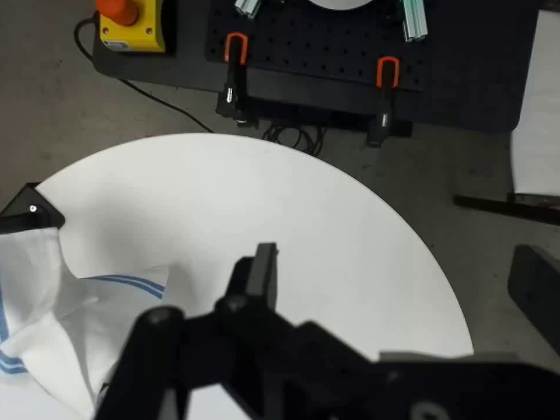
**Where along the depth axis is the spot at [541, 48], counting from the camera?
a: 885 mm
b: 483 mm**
a

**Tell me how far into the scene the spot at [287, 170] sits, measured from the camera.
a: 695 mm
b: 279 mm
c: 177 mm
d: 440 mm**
a

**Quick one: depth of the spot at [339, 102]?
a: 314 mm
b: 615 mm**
b

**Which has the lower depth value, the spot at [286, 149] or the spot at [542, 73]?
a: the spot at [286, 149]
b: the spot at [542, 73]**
a

